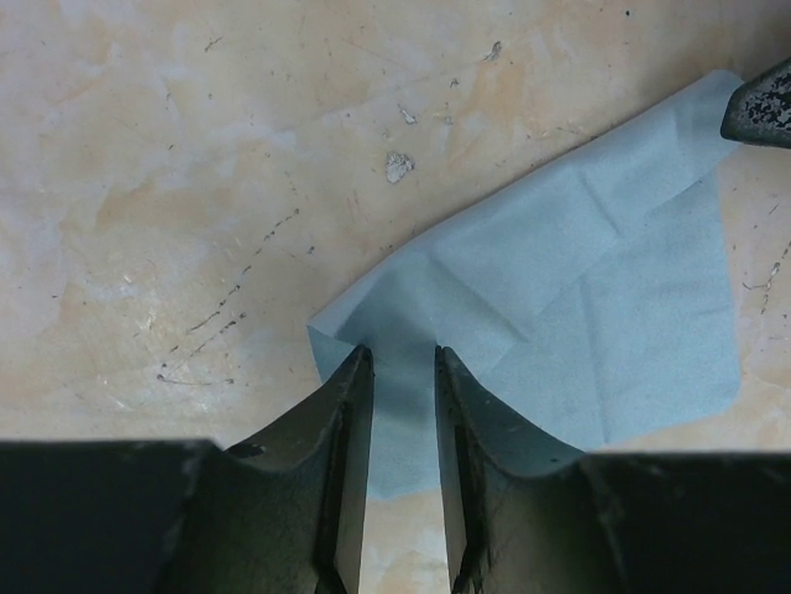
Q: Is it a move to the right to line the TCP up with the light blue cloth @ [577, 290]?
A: Yep.
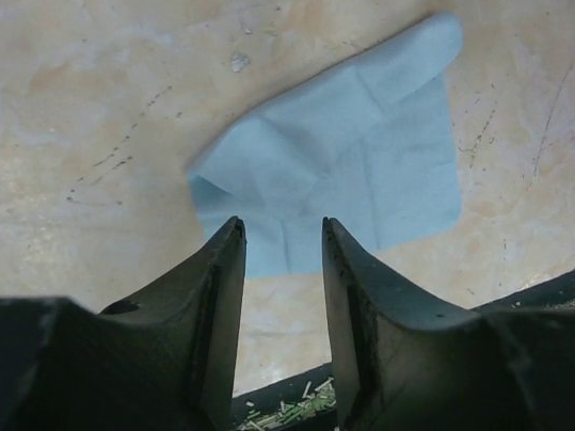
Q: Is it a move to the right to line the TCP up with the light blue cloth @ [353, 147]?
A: Yep.
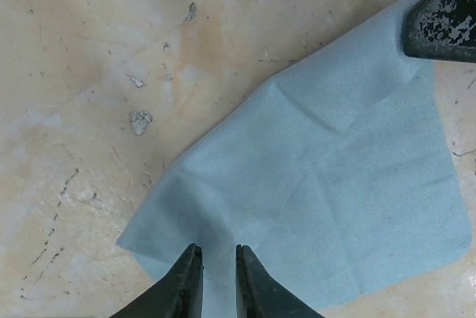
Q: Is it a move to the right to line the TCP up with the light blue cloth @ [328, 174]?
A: Yep.
